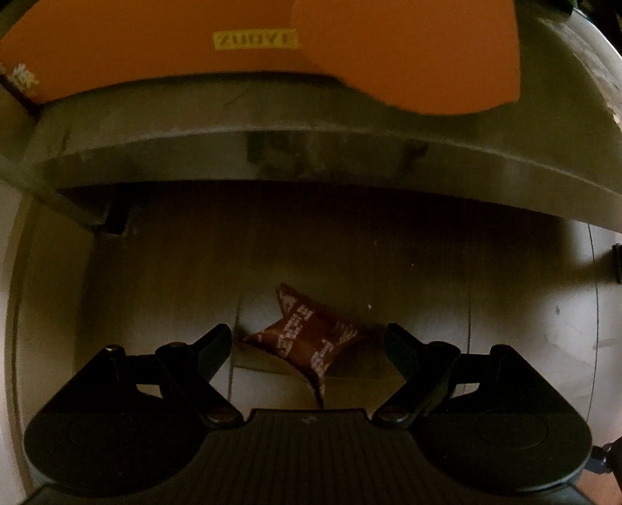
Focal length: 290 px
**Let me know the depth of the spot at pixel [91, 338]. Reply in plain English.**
The spot at pixel [91, 338] sits 170 millimetres from the camera.

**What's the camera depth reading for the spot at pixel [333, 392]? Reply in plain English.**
The camera is separated from the spot at pixel [333, 392] by 152 millimetres.

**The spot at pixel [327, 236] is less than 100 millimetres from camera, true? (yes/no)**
No.

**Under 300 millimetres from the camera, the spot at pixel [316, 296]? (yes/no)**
Yes.

